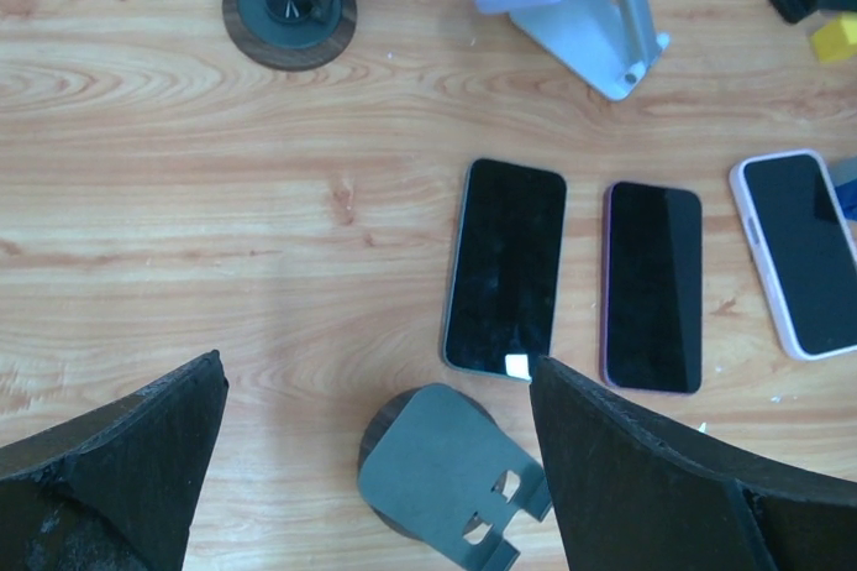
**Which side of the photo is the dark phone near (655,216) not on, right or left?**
left

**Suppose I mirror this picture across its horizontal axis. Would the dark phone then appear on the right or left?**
right

